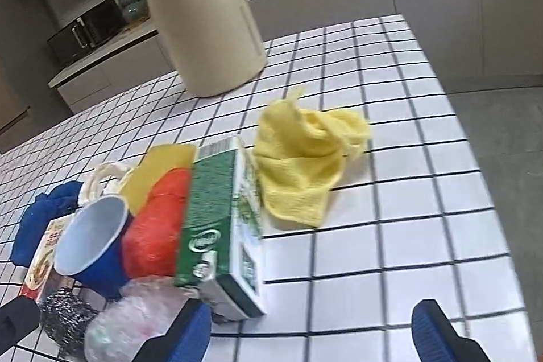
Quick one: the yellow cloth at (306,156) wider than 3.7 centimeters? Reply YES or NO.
YES.
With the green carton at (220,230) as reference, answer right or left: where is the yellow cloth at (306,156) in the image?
Right.
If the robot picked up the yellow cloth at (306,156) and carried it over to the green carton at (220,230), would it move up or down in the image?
Down.
